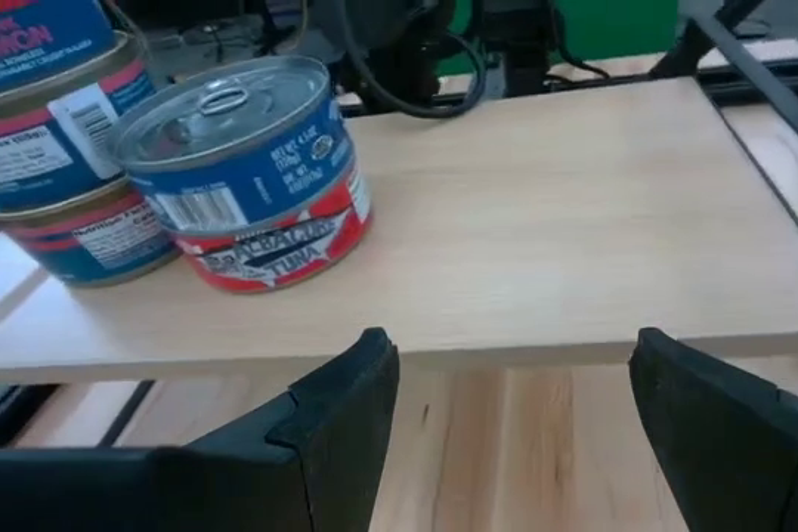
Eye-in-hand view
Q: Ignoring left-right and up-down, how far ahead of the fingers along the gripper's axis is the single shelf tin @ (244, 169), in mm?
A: approx. 58 mm
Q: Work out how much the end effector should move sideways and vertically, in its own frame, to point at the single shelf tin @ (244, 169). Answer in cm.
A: 8.2 cm to the left, 3.4 cm up
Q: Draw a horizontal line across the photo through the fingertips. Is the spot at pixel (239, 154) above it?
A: yes
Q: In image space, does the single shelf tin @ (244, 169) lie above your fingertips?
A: yes
